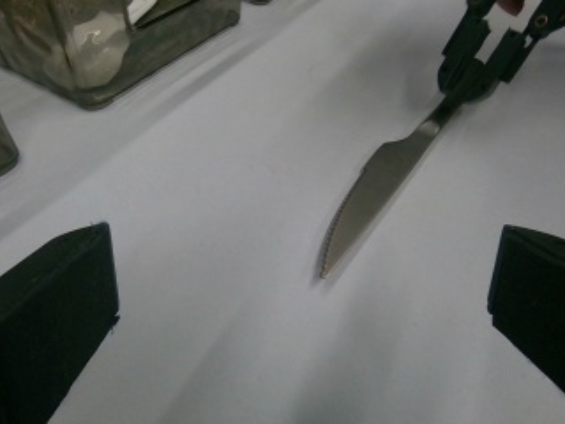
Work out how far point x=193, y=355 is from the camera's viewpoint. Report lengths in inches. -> 5.2in
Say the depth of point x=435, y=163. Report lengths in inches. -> 8.5in
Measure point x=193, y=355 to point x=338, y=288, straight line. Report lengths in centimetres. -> 6.2cm
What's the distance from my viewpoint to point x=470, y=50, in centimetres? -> 21.1cm
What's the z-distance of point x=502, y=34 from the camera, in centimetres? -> 33.2cm
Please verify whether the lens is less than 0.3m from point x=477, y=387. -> yes
